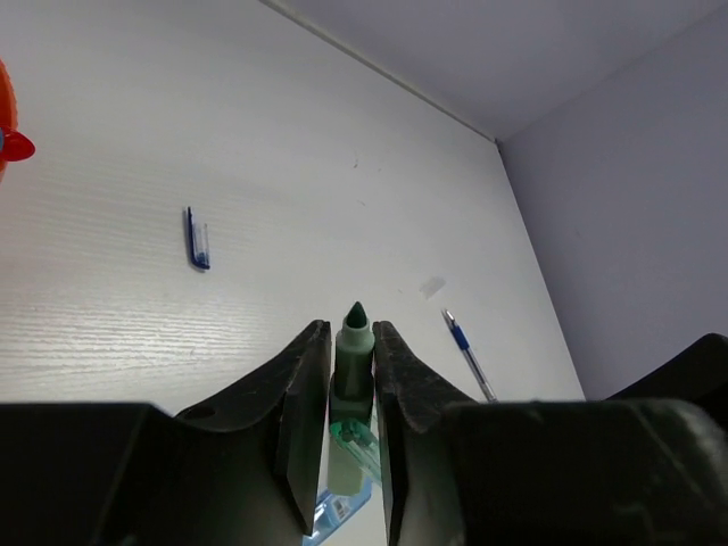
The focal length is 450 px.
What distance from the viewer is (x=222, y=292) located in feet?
1.08

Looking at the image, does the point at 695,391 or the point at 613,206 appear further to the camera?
the point at 613,206

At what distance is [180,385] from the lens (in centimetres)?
28.3

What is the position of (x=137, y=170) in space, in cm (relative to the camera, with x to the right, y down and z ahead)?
(-16.5, -7.8, 31.6)

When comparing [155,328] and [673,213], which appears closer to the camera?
[155,328]

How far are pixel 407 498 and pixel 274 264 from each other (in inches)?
12.99

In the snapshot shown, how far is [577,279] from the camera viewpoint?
82.6cm

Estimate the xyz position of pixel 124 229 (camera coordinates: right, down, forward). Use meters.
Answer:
(-0.162, -0.034, 0.294)

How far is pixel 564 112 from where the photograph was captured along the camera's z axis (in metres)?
0.87

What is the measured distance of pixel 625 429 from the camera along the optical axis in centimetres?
3.3

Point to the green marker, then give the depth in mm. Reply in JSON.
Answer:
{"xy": [354, 347], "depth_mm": 119}

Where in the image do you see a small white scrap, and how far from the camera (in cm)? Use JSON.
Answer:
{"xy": [431, 287], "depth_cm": 53.4}

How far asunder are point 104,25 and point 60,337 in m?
0.25

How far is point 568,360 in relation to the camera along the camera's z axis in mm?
752

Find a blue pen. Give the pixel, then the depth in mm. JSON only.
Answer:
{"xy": [469, 352], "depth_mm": 532}

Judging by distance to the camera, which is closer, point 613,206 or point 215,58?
point 215,58

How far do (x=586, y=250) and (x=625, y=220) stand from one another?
82 mm

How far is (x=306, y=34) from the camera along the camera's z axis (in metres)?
0.55

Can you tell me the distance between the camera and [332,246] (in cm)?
43.7

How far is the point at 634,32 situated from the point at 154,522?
941mm
